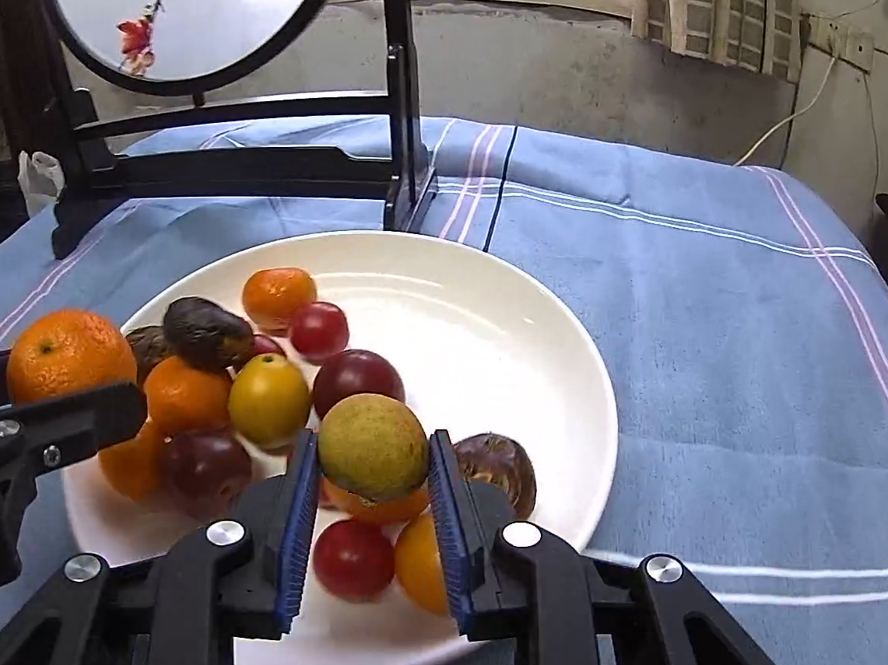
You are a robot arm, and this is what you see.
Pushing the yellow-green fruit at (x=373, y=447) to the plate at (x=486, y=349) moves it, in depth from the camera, farther
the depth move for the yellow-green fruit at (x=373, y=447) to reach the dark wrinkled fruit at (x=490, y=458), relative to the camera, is farther
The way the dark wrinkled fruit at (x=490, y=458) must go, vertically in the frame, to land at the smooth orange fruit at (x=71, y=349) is up.
